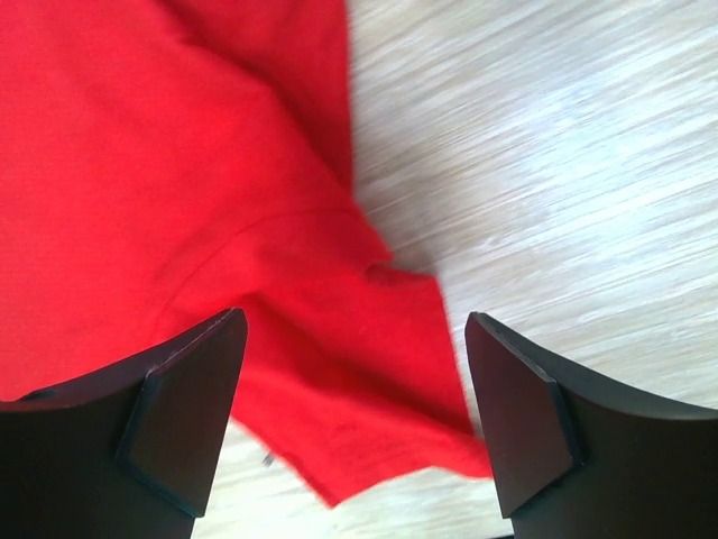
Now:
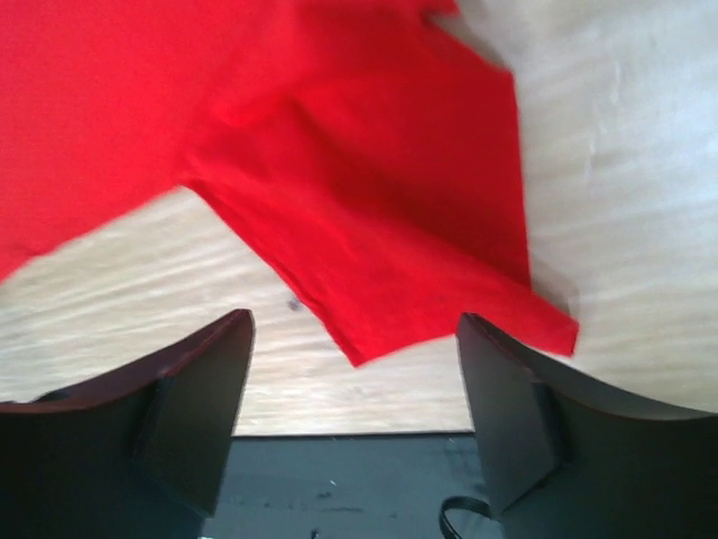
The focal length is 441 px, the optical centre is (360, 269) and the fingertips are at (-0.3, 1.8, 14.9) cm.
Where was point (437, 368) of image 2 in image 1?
[403, 500]
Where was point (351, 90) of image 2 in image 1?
[307, 288]
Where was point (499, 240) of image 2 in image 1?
[439, 396]
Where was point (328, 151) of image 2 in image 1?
[290, 333]
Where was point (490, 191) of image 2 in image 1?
[428, 358]
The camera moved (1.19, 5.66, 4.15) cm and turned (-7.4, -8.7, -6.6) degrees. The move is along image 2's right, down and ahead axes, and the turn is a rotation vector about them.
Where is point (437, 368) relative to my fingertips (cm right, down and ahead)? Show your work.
In image 1: (403, 500)
Lens distortion: small
With the camera's turn undone = (403, 500) rotated by (7.4, 8.7, 6.6) degrees = (445, 443)
Parallax in y = 443 - 368 = 75 px
Pixels from centre = 443 - 269 = 174 px
Depth = (focal length × move down - pixels from centre × move ahead) / parallax = (441 × 5.66 - 174 × 4.15) / 75 = (2496.06 - 722.1) / 75 = 1773.96 / 75 = 23.7 cm
Right of the camera = (x - centre x) × depth / focal length = (437 - 360) × 23.7 / 441 = 4.1 cm
Down from the camera = (y - centre y) × depth / focal length = (368 - 269) × 23.7 / 441 = 5.3 cm
Offset = (right, down, depth) - fingertips = (4.1, 5.3, 23.7) - (-0.3, 1.8, 14.9) = (4.4, 3.5, 8.8) cm
If I closed now, would that point be between the fingertips? no
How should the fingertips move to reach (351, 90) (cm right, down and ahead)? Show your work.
In image 1: (307, 288)
Lens distortion: small
With the camera's turn undone = (307, 288) rotated by (7.4, 8.7, 6.6) degrees = (376, 229)
Parallax in y = 229 - 90 = 139 px
Pixels from centre = 229 - 269 = -40 px
Depth = (focal length × move down - pixels from centre × move ahead) / parallax = (441 × 5.66 - (-40) × 4.15) / 139 = (2496.06 - (-166)) / 139 = 2662.06 / 139 = 19.2 cm
Right of the camera = (x - centre x) × depth / focal length = (351 - 360) × 19.2 / 441 = -0.4 cm
Down from the camera = (y - centre y) × depth / focal length = (90 - 269) × 19.2 / 441 = -7.8 cm
Offset = (right, down, depth) - fingertips = (-0.4, -7.8, 19.2) - (-0.3, 1.8, 14.9) = (-0.1, -9.6, 4.3) cm
If I closed now, would that point be between the fingertips? no
